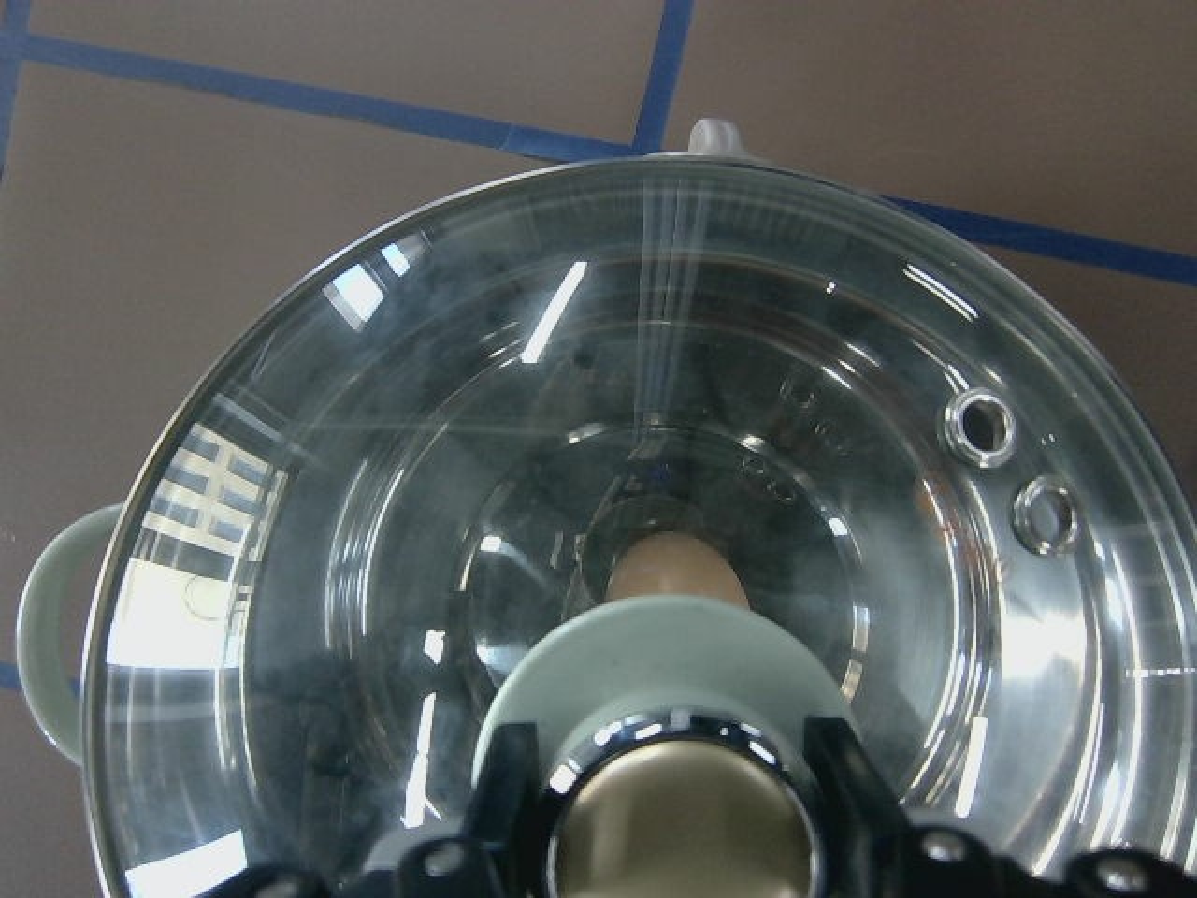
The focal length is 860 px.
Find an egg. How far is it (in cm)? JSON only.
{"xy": [676, 567], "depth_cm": 26.0}
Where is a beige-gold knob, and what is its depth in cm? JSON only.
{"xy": [683, 833], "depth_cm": 12.8}
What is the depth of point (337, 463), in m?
0.213
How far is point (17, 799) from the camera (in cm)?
33.2
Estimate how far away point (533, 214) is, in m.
0.197
